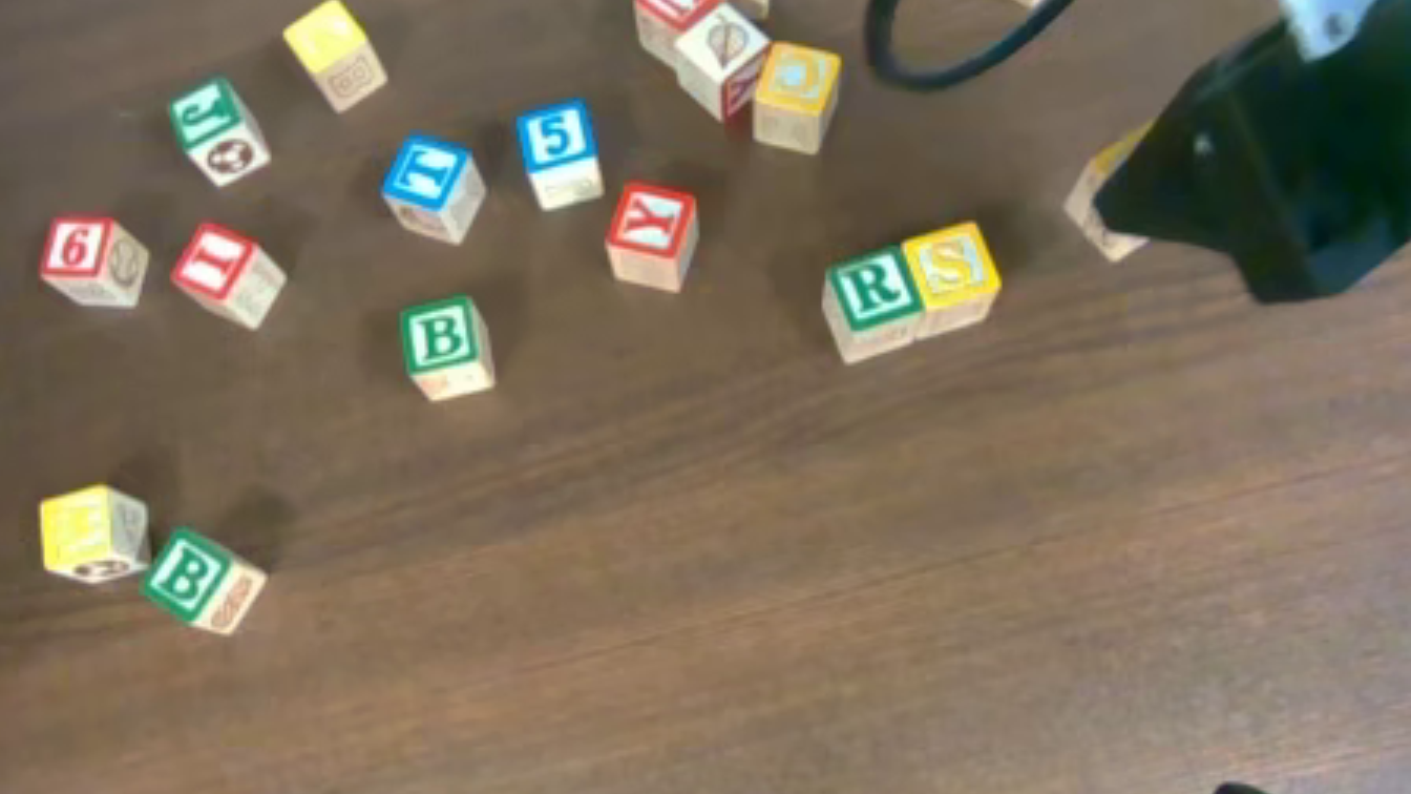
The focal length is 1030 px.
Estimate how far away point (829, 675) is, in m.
0.394
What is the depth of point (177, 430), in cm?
45.7
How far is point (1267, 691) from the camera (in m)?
0.372
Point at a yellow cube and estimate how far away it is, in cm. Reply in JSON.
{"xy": [325, 36], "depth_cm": 46.4}
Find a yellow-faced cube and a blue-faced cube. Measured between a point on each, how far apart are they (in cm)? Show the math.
Yellow-faced cube: pixel (96, 521), depth ≈ 41.5 cm
Blue-faced cube: pixel (429, 181), depth ≈ 43.7 cm
Offset in the image plane ≈ 19.6 cm
Depth offset = 43.7 − 41.5 = 2.2 cm
Straight-line distance = √(offset in the image plane² + depth offset²) = √(19.6² + 2.2²) = 19.7 cm
